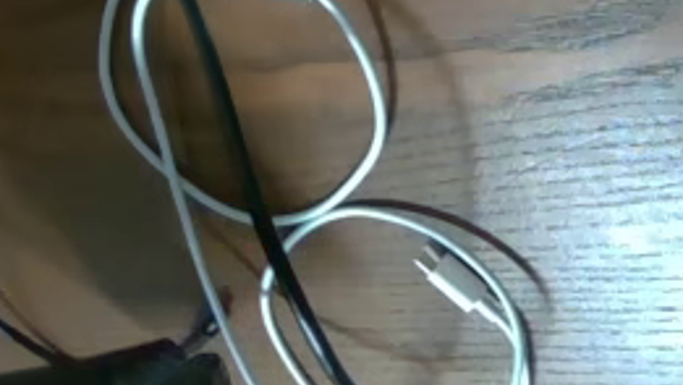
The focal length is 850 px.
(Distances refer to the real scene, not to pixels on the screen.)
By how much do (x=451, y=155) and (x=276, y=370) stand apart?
0.423ft

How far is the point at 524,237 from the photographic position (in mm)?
247

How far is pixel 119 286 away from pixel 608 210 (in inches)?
8.03

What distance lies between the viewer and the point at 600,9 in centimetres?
20.2

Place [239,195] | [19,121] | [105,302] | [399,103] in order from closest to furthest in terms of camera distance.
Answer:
1. [399,103]
2. [239,195]
3. [19,121]
4. [105,302]

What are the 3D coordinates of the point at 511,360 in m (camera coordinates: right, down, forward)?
(0.055, 0.054, 0.274)

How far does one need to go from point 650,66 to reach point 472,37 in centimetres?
4.8

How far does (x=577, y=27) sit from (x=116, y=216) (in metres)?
0.195

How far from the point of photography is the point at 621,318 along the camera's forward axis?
24.5cm

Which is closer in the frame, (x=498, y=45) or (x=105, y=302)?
(x=498, y=45)

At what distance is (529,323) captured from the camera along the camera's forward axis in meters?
0.263

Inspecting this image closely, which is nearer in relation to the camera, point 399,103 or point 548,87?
point 548,87

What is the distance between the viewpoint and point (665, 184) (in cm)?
21.7

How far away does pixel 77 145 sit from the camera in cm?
32.2

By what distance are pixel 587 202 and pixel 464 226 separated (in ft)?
0.133

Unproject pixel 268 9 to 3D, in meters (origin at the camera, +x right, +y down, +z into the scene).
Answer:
(-0.021, -0.054, 0.251)

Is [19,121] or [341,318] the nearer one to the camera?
[341,318]

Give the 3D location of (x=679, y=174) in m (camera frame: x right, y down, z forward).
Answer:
(0.089, -0.005, 0.214)

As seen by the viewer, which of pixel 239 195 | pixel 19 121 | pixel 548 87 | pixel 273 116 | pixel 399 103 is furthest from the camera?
pixel 19 121

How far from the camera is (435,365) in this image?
291mm

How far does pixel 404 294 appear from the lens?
0.282 metres

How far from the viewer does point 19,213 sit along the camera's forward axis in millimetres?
360

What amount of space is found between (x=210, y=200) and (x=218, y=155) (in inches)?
0.72
